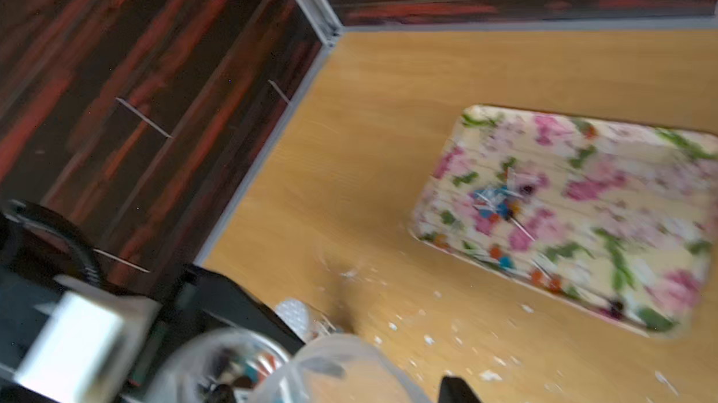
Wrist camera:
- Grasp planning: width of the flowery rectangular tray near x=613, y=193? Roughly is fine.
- 0.21 metres
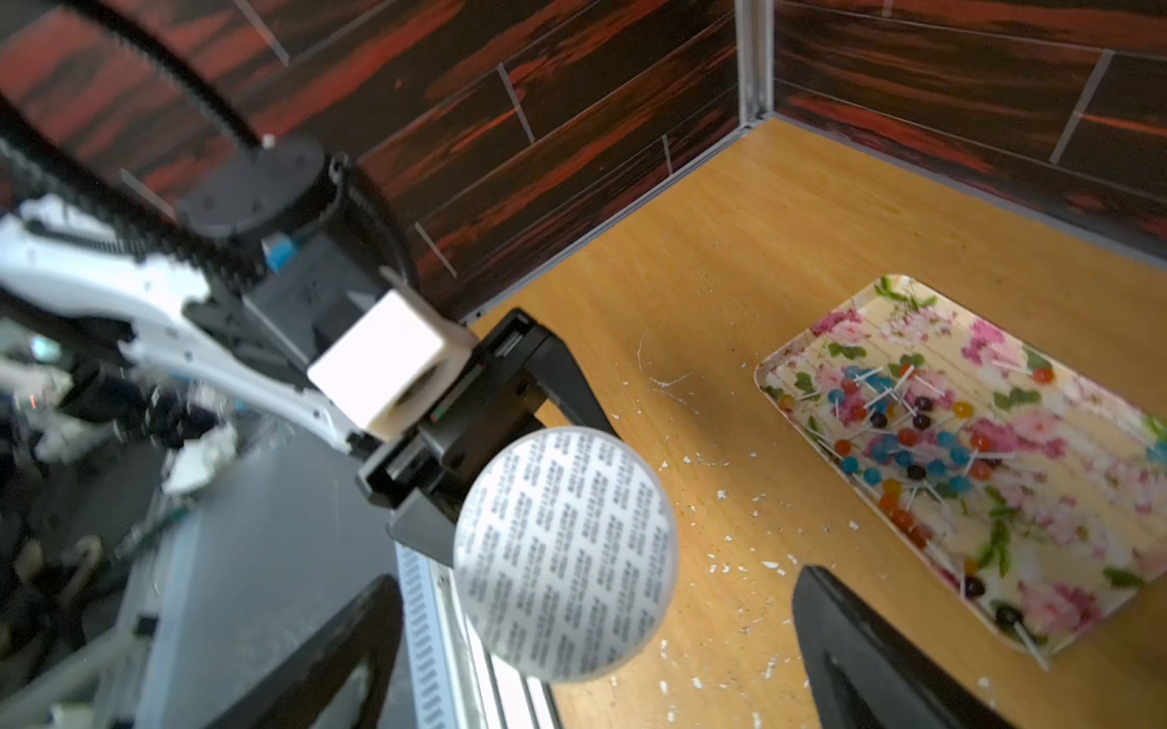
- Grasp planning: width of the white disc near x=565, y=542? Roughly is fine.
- 0.05 metres
